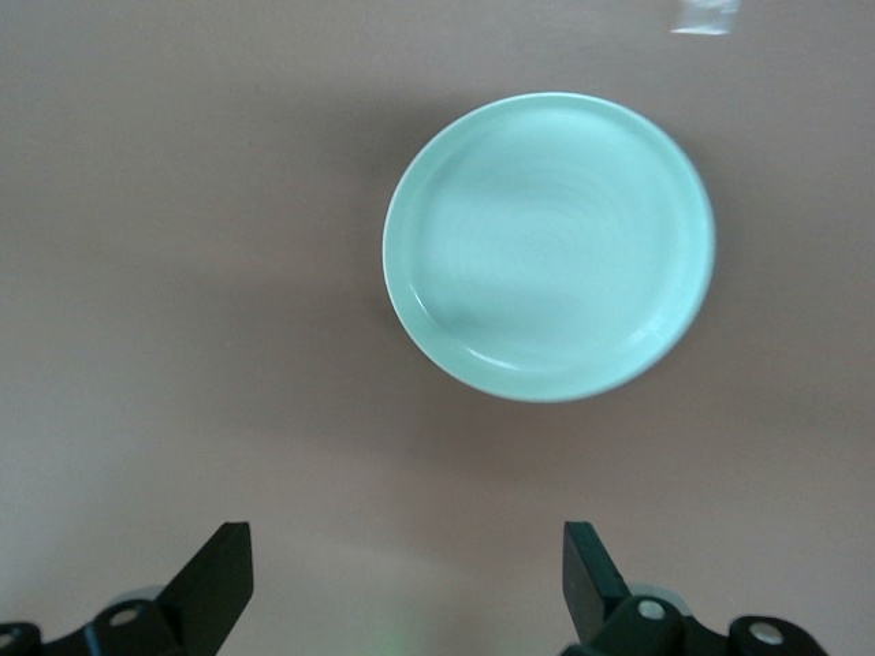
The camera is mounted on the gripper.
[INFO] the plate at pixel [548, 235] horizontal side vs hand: right
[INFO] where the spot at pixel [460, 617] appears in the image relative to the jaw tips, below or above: below
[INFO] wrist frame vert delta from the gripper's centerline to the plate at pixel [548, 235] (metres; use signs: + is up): 0.11
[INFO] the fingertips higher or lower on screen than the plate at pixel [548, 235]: lower
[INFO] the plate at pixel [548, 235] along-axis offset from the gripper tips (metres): 0.16
